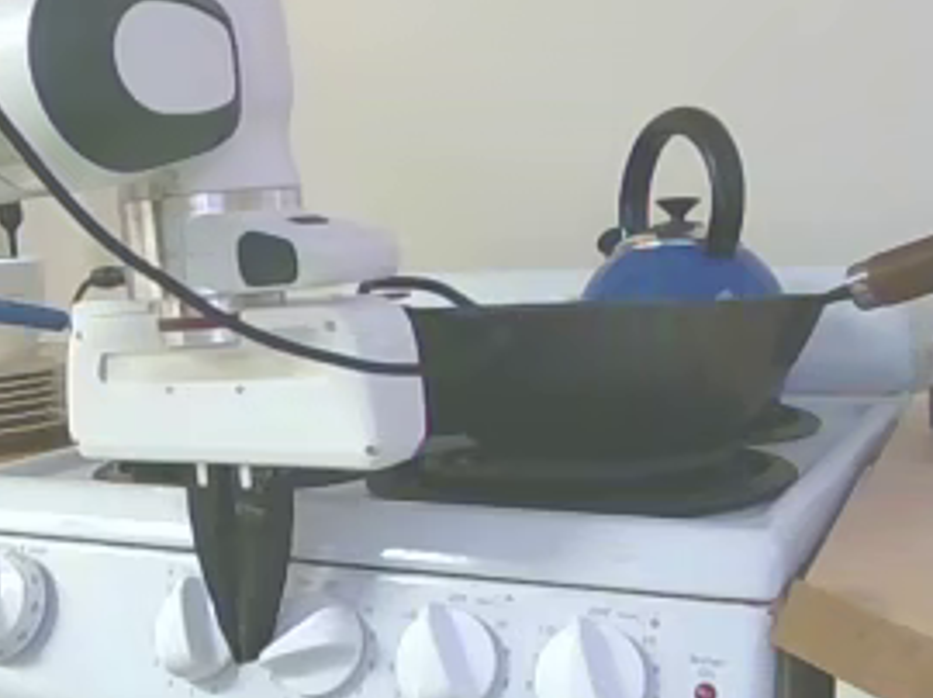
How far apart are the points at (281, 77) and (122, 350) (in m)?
0.155
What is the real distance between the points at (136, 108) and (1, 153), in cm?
5.9
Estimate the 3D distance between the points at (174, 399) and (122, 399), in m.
0.036
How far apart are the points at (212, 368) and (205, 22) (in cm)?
16.1
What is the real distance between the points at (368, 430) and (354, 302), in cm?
5.6
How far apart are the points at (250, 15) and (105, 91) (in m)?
0.111
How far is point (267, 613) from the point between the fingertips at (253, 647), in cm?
2.2
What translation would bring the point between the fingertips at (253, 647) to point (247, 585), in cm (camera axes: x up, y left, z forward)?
3.3, 0.2, -1.8
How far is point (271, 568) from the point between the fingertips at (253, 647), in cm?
4.4
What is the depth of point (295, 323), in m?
0.588
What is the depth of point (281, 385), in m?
0.607
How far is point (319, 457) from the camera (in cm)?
60.0
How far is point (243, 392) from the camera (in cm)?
62.2
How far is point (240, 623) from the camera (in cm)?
65.2
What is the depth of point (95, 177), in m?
0.540
